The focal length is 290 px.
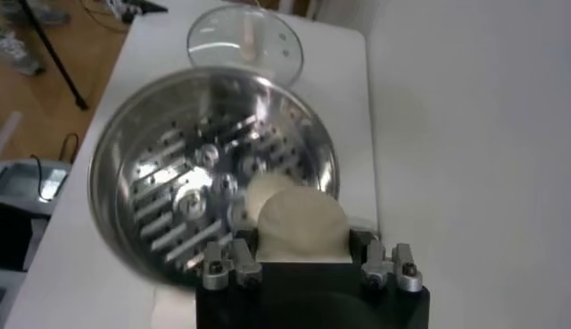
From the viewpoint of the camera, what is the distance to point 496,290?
0.314 m

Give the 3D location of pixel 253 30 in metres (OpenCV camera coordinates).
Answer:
(-0.080, -0.306, 0.662)

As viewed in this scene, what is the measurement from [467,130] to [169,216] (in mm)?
418

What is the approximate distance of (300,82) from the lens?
0.703 metres

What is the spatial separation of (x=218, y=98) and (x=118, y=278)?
1.097ft

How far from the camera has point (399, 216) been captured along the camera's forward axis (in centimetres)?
52.9

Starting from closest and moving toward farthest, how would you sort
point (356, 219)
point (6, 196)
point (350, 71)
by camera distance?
1. point (356, 219)
2. point (350, 71)
3. point (6, 196)

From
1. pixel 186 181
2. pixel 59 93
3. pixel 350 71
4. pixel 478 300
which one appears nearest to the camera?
pixel 478 300

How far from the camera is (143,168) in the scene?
1.338 ft

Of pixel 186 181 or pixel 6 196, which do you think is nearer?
pixel 186 181

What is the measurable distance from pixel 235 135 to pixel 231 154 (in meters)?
0.033

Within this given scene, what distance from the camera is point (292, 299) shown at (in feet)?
0.453

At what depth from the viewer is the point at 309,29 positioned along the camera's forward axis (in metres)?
0.781

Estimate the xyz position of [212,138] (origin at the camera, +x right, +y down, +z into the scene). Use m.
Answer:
(-0.116, -0.042, 0.447)

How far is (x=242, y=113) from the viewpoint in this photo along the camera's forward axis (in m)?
0.471

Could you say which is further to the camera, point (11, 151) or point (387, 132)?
point (11, 151)

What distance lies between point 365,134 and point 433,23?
0.838 ft

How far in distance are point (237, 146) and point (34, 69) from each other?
5.044ft

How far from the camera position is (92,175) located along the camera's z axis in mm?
327

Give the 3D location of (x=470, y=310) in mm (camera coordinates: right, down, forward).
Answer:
(215, 171, 343)

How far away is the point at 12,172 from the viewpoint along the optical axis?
3.305 ft

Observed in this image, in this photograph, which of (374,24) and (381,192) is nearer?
(381,192)

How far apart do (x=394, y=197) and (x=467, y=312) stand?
0.236 m
